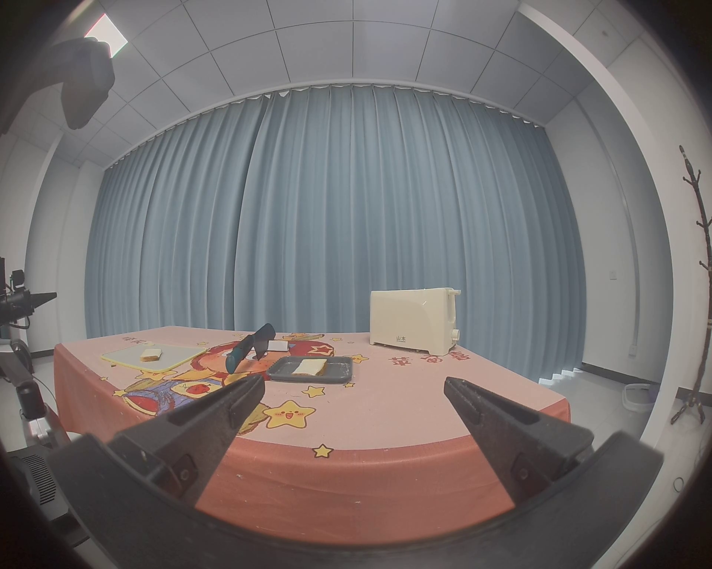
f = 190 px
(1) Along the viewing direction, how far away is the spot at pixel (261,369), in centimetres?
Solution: 35.2
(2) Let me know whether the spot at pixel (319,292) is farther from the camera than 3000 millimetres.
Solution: no
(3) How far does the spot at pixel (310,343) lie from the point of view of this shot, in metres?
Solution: 0.574
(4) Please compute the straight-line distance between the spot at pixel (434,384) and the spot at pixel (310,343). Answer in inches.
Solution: 15.4
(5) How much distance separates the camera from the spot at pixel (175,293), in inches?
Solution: 48.3
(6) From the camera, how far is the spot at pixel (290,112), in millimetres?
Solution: 1293
